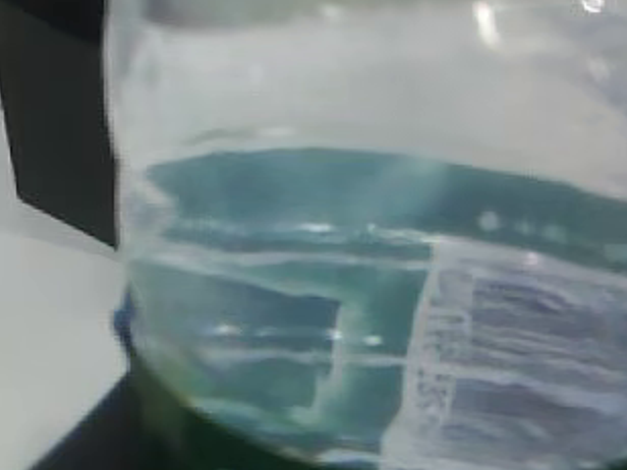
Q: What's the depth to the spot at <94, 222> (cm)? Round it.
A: 40 cm.
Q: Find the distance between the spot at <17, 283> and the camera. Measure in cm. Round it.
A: 39 cm.
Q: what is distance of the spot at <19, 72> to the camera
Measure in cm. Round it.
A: 36 cm.
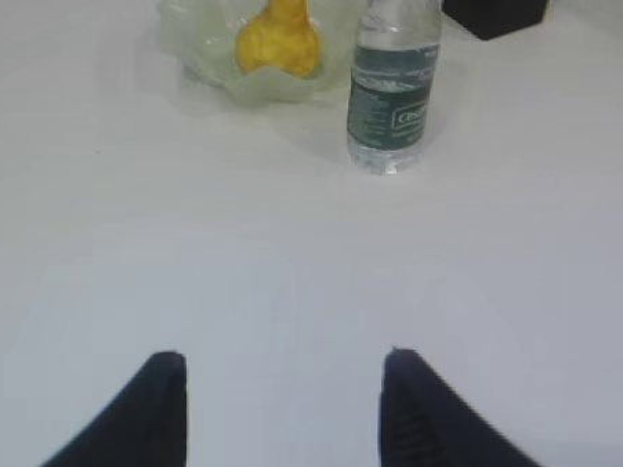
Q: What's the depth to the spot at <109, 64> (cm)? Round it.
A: 66 cm.
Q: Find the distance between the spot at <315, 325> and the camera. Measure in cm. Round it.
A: 45 cm.
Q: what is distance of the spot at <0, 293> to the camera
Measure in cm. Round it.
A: 46 cm.
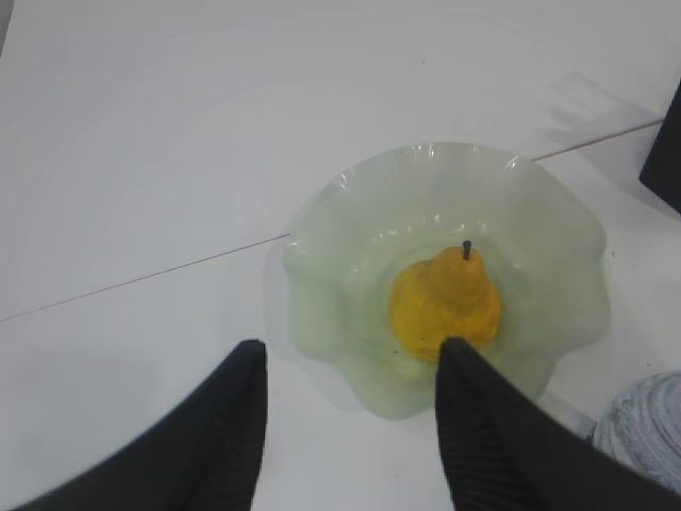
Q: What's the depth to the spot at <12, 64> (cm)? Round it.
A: 73 cm.
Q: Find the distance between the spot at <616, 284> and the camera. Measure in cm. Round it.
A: 39 cm.
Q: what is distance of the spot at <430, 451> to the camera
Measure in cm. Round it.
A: 34 cm.
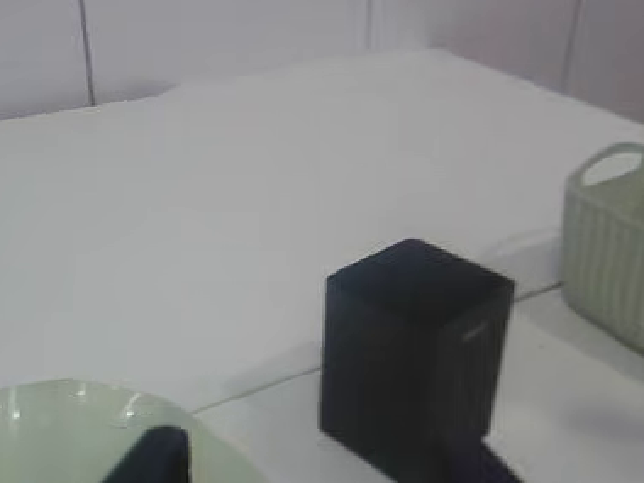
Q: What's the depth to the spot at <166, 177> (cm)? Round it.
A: 81 cm.
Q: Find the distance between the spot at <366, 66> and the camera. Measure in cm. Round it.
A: 114 cm.
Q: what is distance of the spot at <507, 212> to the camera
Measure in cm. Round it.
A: 75 cm.
